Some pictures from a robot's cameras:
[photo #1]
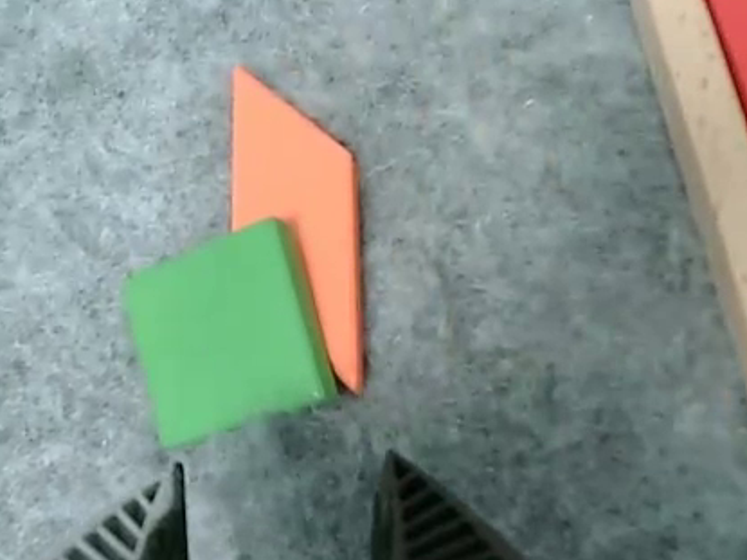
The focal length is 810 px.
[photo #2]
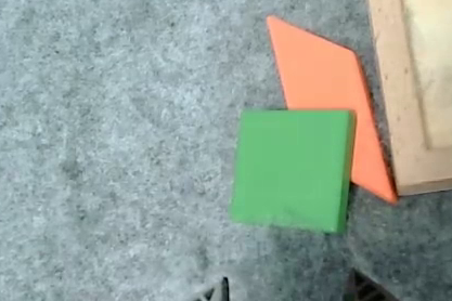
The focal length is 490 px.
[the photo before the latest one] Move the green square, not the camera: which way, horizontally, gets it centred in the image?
right
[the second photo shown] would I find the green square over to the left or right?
right
